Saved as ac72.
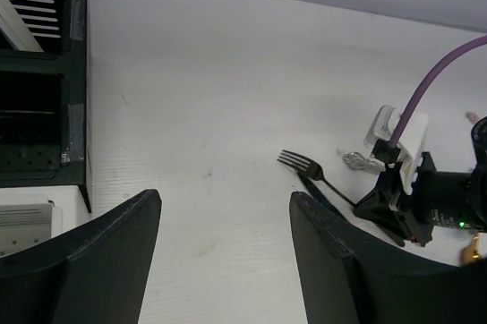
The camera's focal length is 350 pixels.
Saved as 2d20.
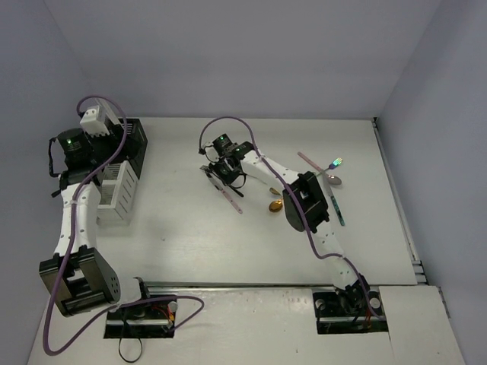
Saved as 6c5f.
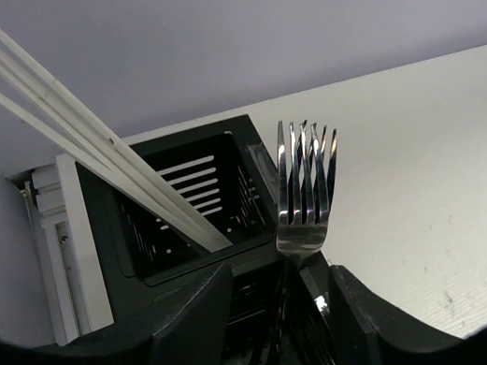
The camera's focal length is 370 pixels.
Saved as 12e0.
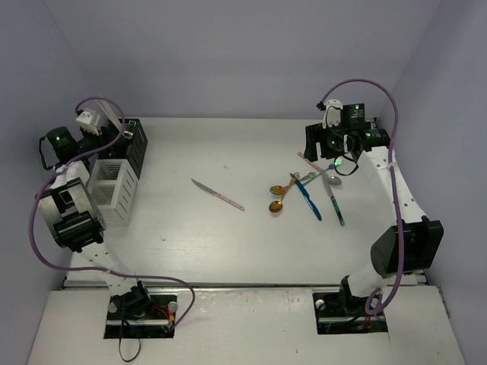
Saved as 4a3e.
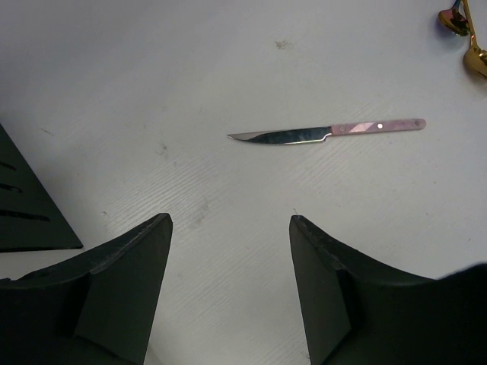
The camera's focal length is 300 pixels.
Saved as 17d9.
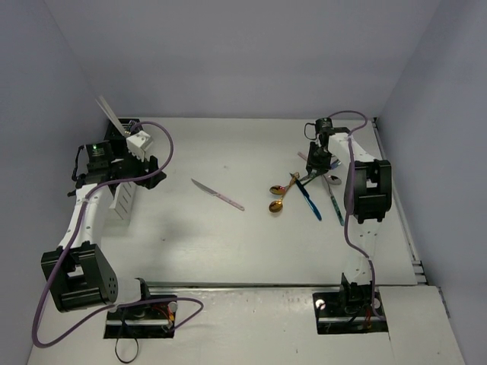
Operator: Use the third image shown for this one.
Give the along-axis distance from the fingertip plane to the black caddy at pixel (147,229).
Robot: I'd say 6.8 centimetres.
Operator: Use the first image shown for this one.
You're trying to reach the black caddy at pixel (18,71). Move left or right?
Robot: Left, that's it.
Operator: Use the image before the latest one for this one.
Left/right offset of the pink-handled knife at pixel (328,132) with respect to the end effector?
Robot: 10.7 centimetres to the right, more or less.
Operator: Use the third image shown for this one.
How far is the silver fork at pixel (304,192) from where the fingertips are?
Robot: 3.6 centimetres from the fingertips.
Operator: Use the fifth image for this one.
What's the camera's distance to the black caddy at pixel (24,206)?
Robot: That's 25.7 centimetres.
